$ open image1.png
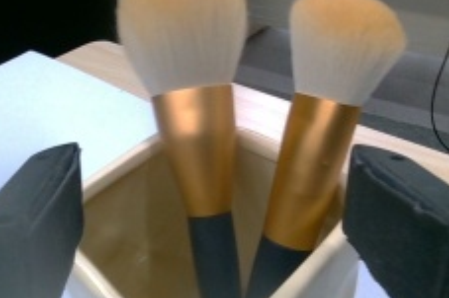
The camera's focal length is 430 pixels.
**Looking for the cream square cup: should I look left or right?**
Left

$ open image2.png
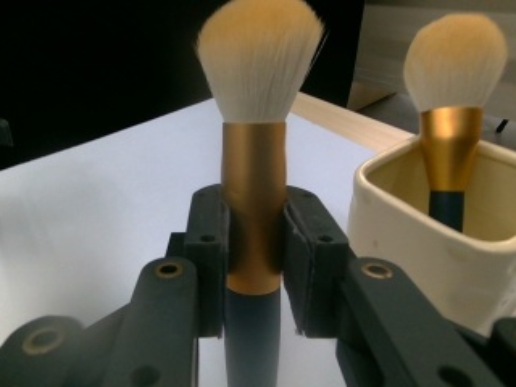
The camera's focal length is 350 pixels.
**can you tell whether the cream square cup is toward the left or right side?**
Right

